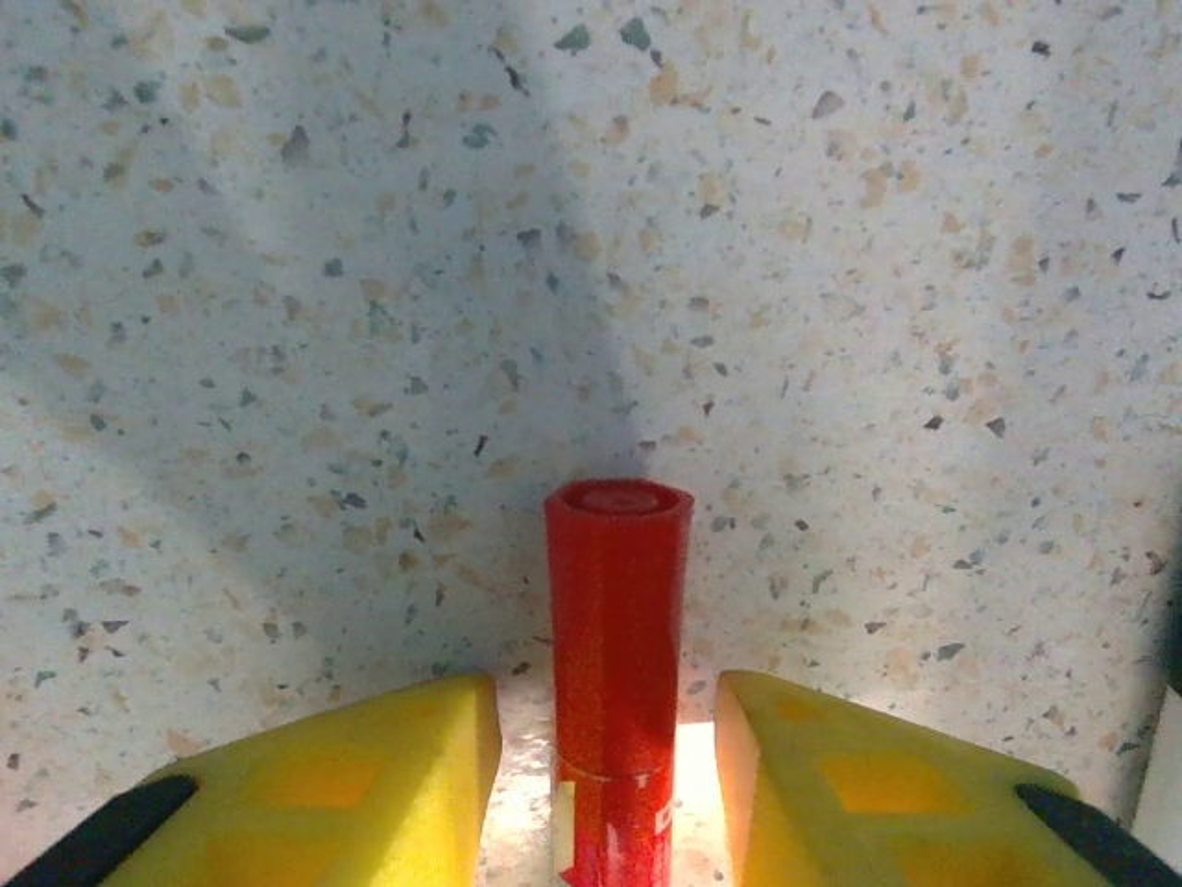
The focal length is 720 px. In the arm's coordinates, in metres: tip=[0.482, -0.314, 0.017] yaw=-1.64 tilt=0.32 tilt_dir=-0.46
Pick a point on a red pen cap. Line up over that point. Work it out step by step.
Red pen cap: at (619, 612)
Spot straight below the gripper: (600, 706)
Offset right in the image ≈ 0.001 m
Offset up in the image ≈ 0.017 m
Image right, in the arm's axes = (cos(yaw), sin(yaw)) = (cos(-1.64), sin(-1.64)) = (-0.069, -0.998)
Image up, in the arm's axes = (-sin(yaw), cos(yaw)) = (0.998, -0.069)
Move = offset right × image right + offset up × image up = 0.001 × (-0.069, -0.998) + 0.017 × (0.998, -0.069) = (0.017, -0.002) m
Target = tip + move = (0.482, -0.314) + (0.017, -0.002) = (0.499, -0.316) m
Distance to move = √(0.017² + (-0.002)²) = 0.017 m
Lined up before the move (within 0.02 m)? 0.017 < 0.02, so yes
